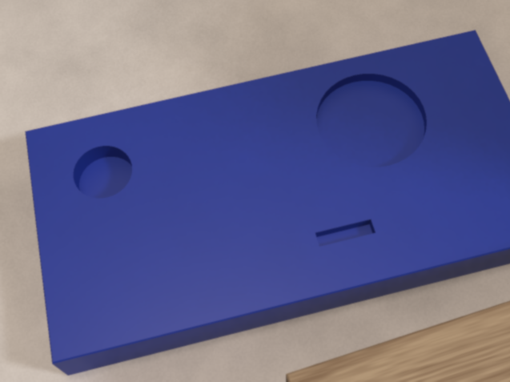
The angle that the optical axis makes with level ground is 64°.
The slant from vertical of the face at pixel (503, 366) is 90°.
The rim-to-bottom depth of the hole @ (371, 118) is 0.5 centimeters.
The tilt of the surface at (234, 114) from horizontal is 0°.
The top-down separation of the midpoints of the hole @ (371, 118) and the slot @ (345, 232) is 5.0 centimeters.
